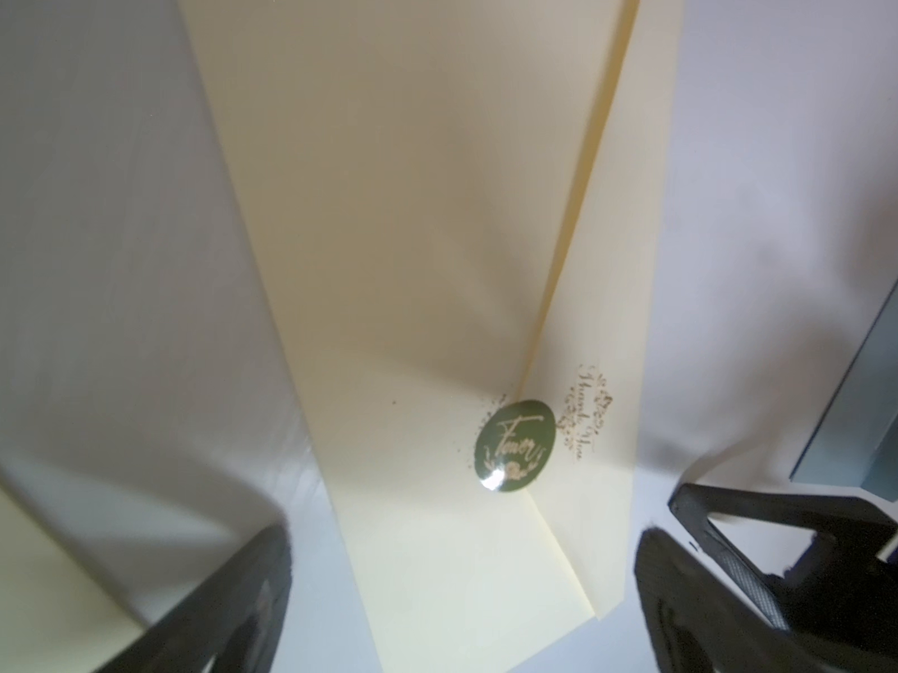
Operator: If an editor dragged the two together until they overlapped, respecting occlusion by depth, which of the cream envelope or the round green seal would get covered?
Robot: the round green seal
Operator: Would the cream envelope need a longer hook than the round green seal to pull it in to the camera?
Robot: no
